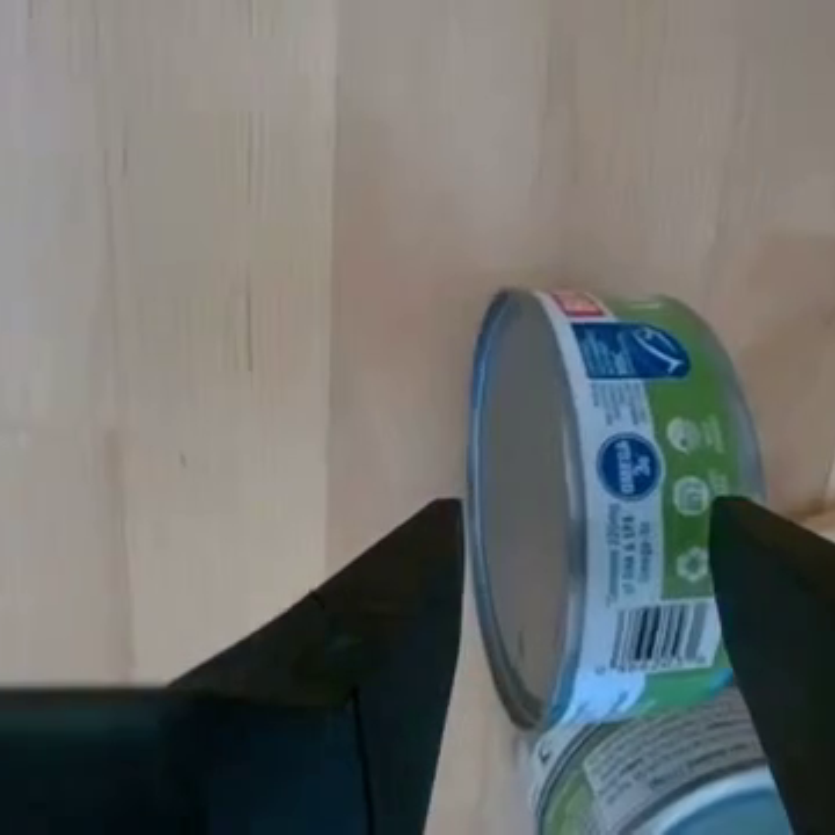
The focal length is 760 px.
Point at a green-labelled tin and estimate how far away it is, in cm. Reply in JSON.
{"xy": [611, 425], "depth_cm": 11.3}
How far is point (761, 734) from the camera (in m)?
0.090
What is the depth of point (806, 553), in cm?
8.5
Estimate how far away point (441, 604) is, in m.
0.086
